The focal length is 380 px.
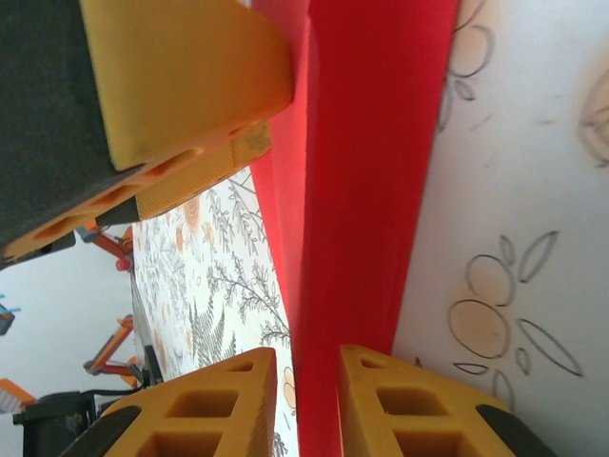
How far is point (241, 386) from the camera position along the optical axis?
0.235ft

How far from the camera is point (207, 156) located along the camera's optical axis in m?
0.130

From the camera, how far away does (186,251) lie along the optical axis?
0.275m

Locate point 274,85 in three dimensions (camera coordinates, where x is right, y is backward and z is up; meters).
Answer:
(-0.006, -0.073, 0.028)

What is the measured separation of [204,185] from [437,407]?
9.9 cm

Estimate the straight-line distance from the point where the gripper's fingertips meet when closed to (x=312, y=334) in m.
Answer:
0.008

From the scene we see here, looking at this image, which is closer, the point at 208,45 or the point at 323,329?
the point at 208,45

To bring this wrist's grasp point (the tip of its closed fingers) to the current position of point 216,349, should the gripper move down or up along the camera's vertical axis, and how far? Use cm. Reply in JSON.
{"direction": "down", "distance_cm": 4.1}

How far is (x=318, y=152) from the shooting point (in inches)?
3.13

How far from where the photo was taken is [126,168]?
0.053 meters

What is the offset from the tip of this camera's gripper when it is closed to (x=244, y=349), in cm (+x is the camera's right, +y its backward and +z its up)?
(-3.1, -9.4, -2.7)

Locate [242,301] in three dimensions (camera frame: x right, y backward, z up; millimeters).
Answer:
(-31, -183, -36)

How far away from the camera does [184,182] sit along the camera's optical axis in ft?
0.429

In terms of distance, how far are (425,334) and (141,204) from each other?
10.2 centimetres

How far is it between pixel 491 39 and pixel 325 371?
0.082 meters

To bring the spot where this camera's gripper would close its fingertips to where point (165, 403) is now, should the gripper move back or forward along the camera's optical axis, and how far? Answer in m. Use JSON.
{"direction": "back", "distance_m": 0.028}

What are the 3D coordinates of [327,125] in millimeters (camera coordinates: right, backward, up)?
(5, -77, 21)

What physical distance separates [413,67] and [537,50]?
0.070 feet

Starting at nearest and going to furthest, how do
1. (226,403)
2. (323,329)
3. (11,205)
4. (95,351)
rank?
(11,205)
(226,403)
(323,329)
(95,351)

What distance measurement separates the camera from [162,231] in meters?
0.360

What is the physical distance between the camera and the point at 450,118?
72 millimetres

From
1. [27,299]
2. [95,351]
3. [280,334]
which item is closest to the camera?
[280,334]

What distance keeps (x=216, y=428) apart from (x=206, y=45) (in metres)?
0.062

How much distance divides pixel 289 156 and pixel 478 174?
0.041m

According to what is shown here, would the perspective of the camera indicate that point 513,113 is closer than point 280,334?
Yes

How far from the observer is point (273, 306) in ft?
0.496
